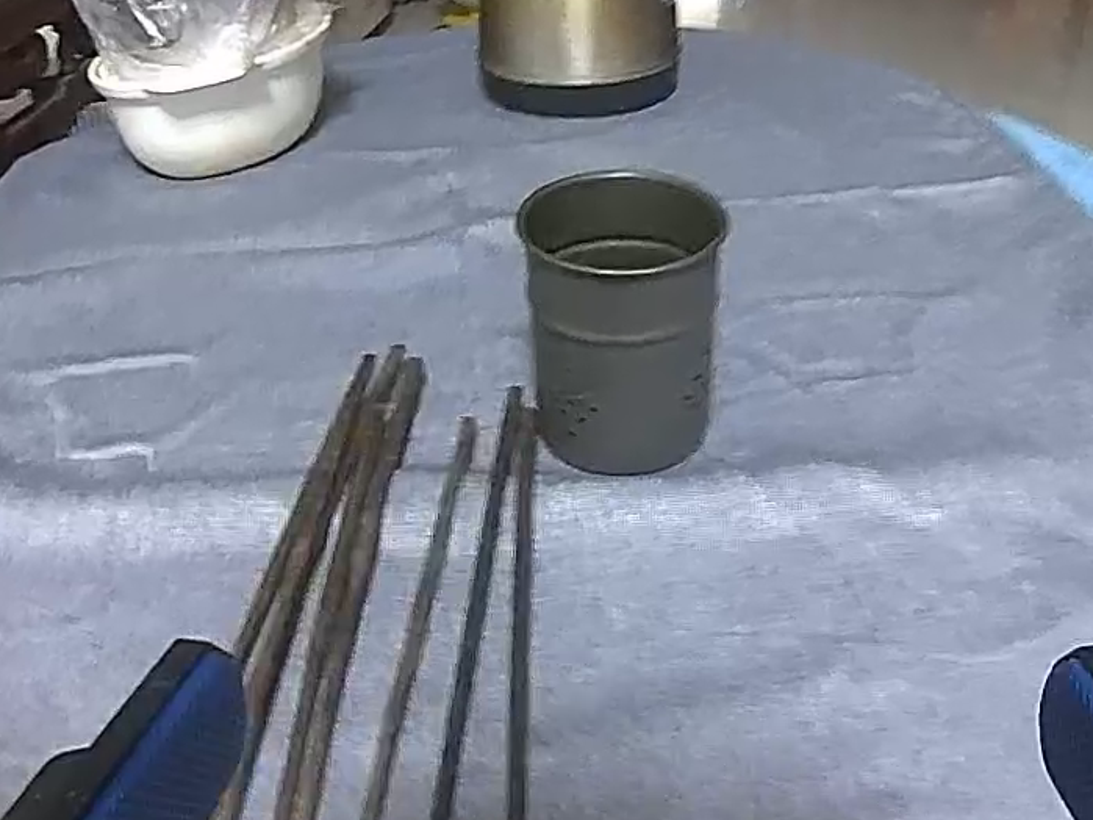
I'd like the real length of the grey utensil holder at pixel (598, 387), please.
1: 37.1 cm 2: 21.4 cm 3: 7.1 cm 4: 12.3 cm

4: 12.3 cm

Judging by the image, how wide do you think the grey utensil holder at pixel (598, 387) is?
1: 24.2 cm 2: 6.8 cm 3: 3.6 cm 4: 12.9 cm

2: 6.8 cm

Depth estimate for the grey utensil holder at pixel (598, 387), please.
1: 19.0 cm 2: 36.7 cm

2: 36.7 cm

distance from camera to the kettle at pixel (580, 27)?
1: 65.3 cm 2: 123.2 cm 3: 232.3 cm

1: 65.3 cm

